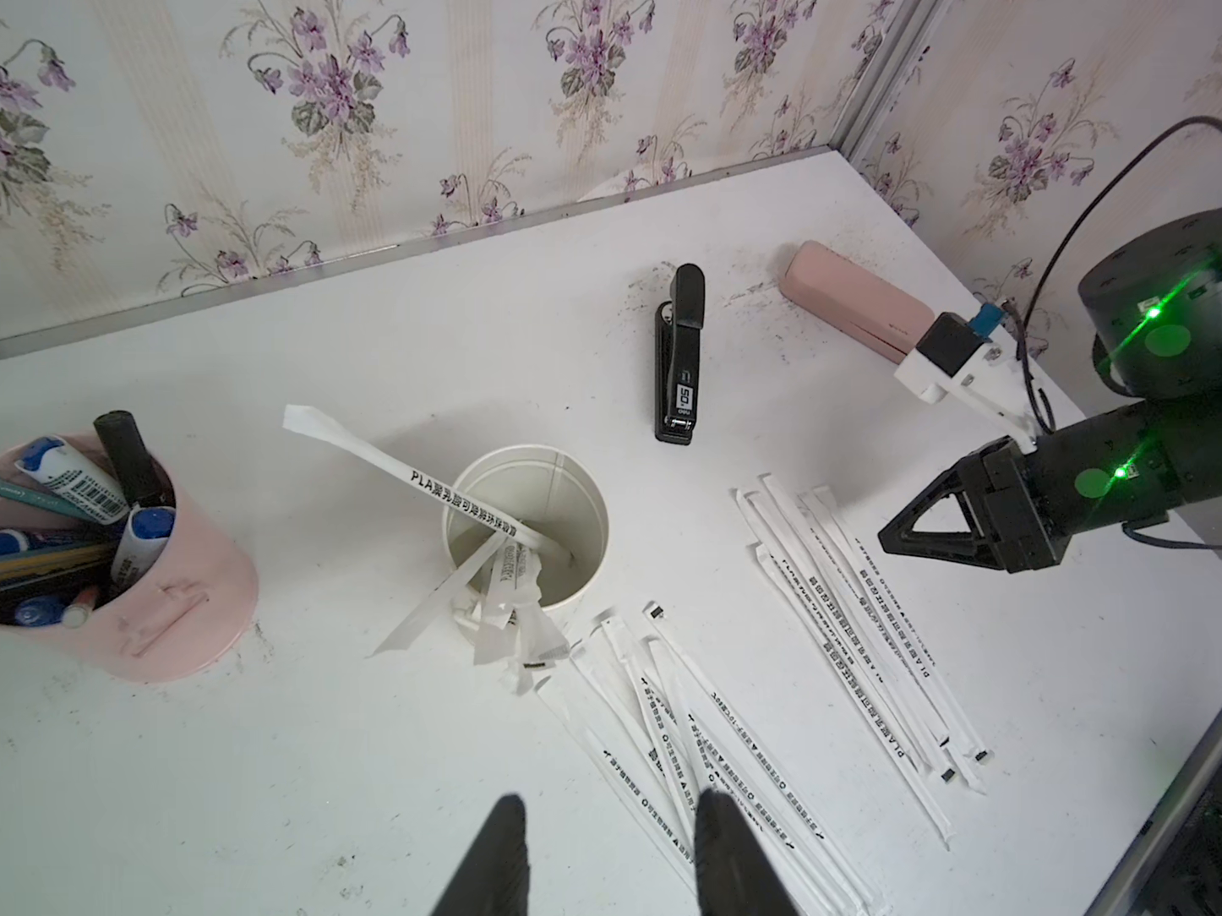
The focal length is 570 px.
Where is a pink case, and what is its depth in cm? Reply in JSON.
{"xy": [825, 283], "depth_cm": 59.6}
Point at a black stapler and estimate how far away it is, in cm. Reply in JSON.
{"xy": [678, 318], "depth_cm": 49.3}
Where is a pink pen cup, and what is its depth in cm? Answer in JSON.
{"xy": [155, 635], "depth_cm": 28.6}
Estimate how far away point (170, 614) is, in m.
0.286
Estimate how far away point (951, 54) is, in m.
0.682
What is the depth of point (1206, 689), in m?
0.517
